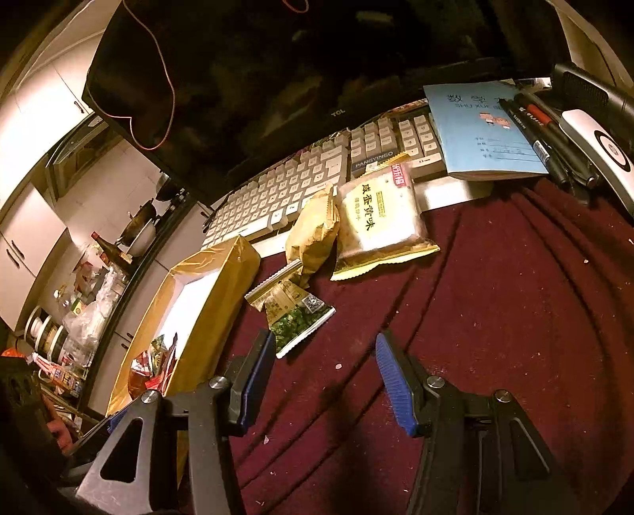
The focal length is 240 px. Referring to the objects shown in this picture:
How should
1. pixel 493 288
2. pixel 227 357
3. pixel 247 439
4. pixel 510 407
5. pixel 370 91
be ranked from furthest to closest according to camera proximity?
pixel 370 91 > pixel 227 357 > pixel 247 439 > pixel 493 288 > pixel 510 407

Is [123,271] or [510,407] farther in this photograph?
[123,271]

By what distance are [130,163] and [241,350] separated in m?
1.784

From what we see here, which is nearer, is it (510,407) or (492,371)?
(510,407)

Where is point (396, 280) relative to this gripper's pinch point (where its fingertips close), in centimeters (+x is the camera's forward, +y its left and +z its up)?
(3.0, -4.8, 3.1)

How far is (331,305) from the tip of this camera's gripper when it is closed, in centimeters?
5.1

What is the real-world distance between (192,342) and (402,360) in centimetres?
17.8

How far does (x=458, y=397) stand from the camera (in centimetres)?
6.4

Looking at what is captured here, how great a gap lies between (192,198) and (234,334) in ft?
3.755

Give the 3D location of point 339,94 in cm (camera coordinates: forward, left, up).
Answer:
(25.1, -2.0, 22.6)

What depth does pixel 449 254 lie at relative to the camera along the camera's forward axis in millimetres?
146

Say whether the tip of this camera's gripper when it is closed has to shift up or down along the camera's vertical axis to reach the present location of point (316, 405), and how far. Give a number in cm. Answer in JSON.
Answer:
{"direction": "down", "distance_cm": 4.5}

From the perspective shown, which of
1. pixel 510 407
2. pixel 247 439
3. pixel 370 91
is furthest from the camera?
pixel 370 91

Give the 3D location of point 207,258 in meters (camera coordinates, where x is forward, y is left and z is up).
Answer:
(0.325, 0.168, 0.019)

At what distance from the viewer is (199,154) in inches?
14.22

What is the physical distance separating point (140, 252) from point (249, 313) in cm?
102.9

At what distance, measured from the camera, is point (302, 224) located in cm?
19.8

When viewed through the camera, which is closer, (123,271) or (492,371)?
(492,371)

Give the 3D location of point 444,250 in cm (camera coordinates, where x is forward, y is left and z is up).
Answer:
(15.0, -8.2, 1.5)

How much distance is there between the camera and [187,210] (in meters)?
1.069

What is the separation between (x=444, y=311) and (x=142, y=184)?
183.8 centimetres

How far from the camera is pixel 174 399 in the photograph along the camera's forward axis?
66 millimetres

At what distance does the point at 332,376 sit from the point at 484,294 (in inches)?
4.06

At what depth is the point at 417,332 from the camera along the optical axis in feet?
0.421

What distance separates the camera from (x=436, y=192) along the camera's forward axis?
0.605 ft

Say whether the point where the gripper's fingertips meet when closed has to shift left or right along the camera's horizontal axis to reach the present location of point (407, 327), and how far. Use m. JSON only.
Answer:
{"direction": "right", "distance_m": 0.048}

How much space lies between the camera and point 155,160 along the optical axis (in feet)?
1.224
